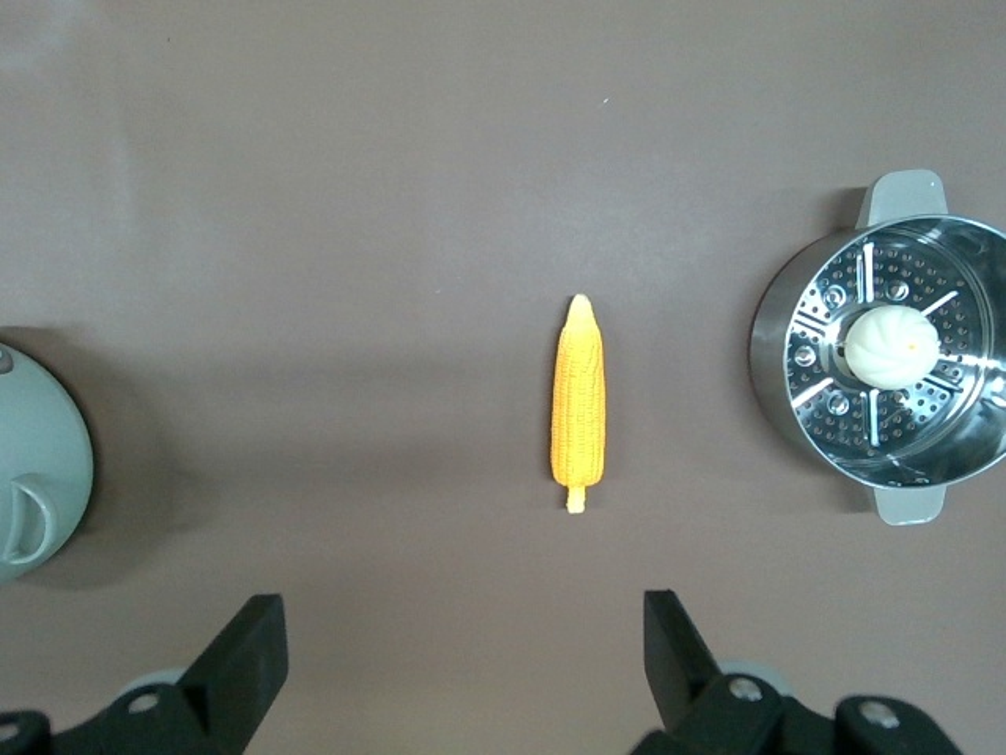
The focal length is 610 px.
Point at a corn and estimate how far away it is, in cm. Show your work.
Location: (577, 392)
Opposite edges: (577, 294), (577, 511)
Apparent size = 511 - 294 = 217 px
True size ≈ 20.9 cm
Depth = focal length * true size / apparent size = 610 * 20.9 / 217 = 58.8 cm
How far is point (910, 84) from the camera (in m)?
0.554
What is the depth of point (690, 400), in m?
0.598
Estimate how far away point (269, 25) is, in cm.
55.3
